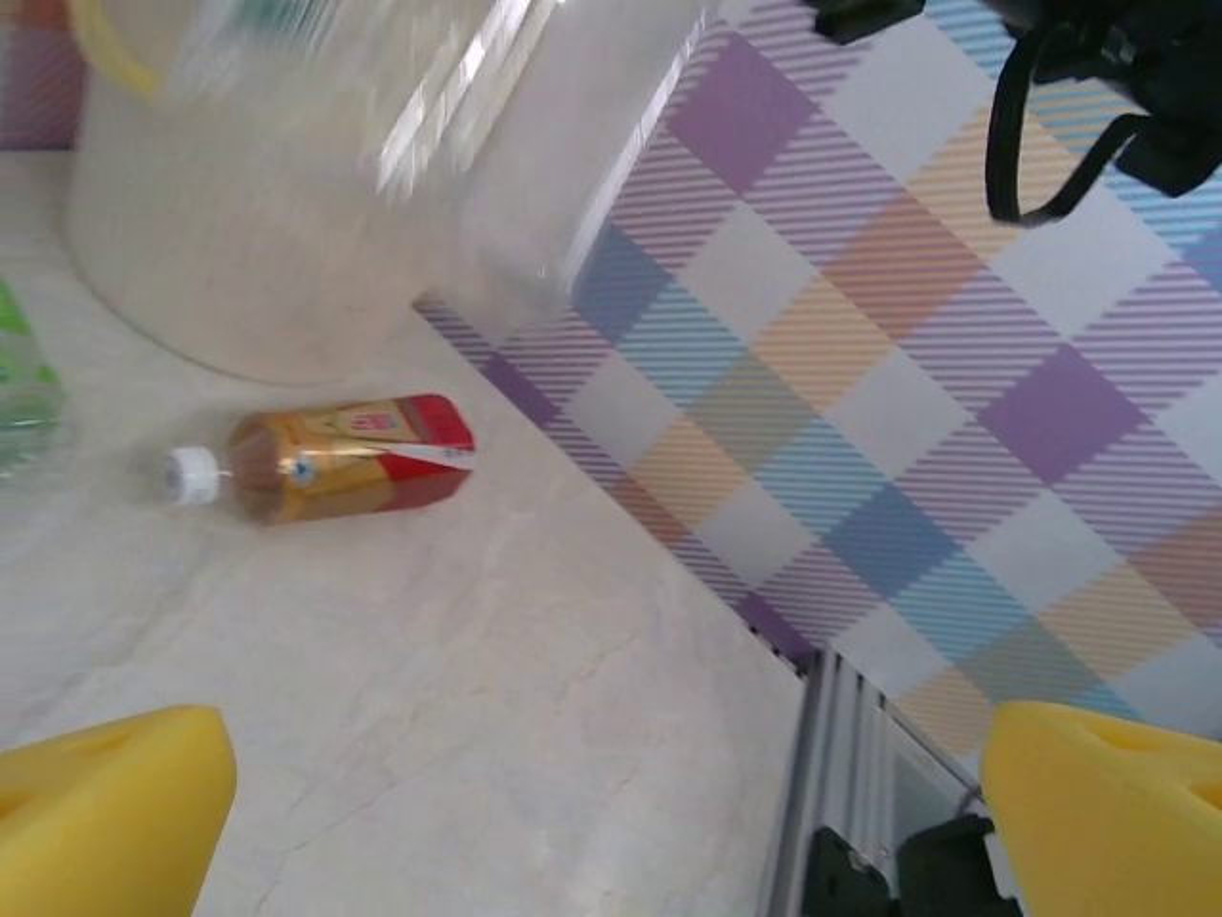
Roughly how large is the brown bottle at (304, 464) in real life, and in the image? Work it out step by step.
True span ≈ 17.8 cm
Endpoints: (166, 479), (473, 446)
Apparent span = √((473 − 166)² + (479 − 446)²) = 309 px
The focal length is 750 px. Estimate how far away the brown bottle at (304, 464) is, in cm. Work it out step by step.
Distance = focal length × true span ÷ apparent span = 750 × 17.8 ÷ 309 = 43.2 cm
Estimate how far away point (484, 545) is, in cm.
53.5
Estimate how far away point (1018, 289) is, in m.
0.570
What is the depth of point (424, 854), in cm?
36.7
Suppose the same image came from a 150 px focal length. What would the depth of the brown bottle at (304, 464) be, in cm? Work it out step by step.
Distance = focal length × true span ÷ apparent span = 150 × 17.8 ÷ 309 = 8.6 cm
